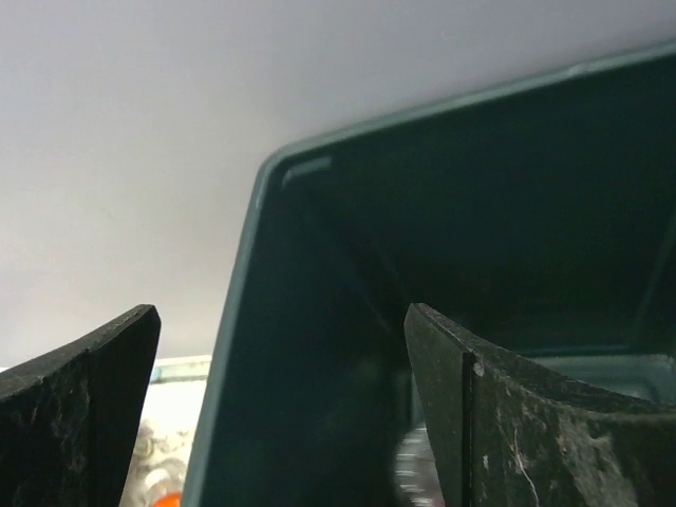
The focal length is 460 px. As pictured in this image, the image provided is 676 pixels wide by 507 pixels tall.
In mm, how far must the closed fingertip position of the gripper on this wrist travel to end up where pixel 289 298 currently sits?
148

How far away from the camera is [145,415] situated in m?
0.649

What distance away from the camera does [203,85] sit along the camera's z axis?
0.941ft

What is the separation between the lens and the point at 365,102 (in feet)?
0.972

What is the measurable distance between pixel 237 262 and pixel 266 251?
0.075ft

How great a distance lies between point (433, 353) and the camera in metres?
0.123

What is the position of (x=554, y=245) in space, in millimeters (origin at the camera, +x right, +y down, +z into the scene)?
(166, -6, 367)

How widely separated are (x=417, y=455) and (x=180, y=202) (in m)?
0.322

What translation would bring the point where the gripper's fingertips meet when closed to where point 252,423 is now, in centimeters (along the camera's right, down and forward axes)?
(-2.6, 7.0, 8.8)

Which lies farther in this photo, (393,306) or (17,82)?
(393,306)

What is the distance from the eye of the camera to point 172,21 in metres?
0.253

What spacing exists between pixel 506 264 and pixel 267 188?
212 mm

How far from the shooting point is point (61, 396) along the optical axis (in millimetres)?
83

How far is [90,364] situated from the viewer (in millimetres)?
95

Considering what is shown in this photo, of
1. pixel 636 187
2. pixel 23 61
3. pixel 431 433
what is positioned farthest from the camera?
pixel 636 187

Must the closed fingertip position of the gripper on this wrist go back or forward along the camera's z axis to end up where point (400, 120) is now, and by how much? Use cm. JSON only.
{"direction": "forward", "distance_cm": 14.0}

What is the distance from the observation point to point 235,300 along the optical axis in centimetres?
24.9

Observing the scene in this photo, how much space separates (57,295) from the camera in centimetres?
53.6

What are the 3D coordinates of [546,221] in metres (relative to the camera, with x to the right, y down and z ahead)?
(0.151, -0.024, 0.347)

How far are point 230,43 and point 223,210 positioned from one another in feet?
0.508

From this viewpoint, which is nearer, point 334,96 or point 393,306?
point 334,96

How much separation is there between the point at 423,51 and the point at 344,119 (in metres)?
0.065

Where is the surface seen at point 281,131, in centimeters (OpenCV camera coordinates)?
(-4.0, -8.5, 31.6)

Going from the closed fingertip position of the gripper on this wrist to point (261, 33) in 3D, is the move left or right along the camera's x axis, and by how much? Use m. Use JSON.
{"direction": "left", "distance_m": 0.025}

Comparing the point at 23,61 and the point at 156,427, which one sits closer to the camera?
the point at 23,61

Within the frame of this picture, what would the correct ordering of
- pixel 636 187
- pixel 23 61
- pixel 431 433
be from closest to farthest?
pixel 431 433 < pixel 23 61 < pixel 636 187

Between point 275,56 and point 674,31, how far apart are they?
0.706 ft
